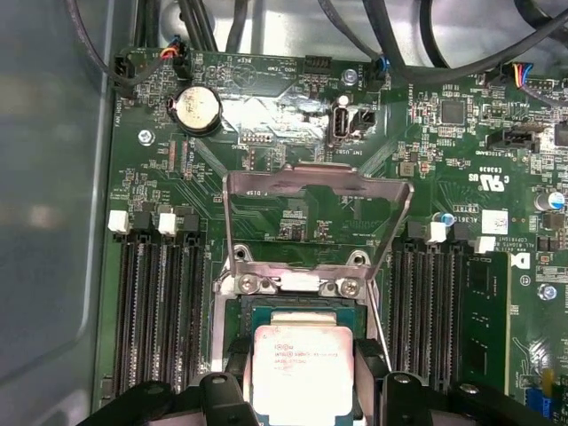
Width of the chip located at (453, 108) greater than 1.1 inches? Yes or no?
no
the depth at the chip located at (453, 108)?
Approximately 0.172 meters.
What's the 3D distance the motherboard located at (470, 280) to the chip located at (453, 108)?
Estimated: 0.083 meters.
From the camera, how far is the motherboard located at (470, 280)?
It's about 0.158 meters away.
